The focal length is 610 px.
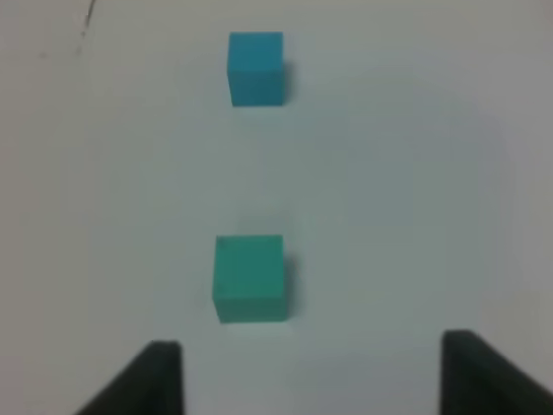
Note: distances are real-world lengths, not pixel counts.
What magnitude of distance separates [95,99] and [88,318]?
0.187 m

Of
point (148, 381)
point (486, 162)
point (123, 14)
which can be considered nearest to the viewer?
point (148, 381)

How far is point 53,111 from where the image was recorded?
1.556 ft

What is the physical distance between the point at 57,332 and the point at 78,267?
45 millimetres

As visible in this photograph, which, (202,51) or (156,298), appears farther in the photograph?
(202,51)

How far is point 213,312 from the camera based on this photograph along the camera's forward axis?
373 millimetres

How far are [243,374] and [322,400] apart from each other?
4.7cm

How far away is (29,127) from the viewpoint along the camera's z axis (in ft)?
1.526

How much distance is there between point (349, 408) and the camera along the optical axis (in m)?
0.337

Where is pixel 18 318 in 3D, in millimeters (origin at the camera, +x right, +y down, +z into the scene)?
(-156, 67, 374)

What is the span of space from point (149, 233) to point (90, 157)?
3.28 inches

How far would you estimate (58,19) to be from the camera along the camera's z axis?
0.537 m

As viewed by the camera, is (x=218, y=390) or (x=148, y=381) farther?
(x=218, y=390)

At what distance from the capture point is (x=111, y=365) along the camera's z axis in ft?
1.164

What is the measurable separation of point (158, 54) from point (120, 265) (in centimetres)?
20.0

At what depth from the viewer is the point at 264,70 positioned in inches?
17.18

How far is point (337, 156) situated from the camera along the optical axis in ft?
1.445

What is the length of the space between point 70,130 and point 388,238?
249mm

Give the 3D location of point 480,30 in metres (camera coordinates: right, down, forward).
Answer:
(0.170, -0.147, 0.515)

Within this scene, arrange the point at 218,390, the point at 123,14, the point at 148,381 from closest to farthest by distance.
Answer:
1. the point at 148,381
2. the point at 218,390
3. the point at 123,14

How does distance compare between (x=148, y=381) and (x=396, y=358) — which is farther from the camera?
(x=396, y=358)

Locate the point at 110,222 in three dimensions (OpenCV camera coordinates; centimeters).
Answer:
(-11.2, 1.0, 41.3)

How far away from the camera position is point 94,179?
435 millimetres
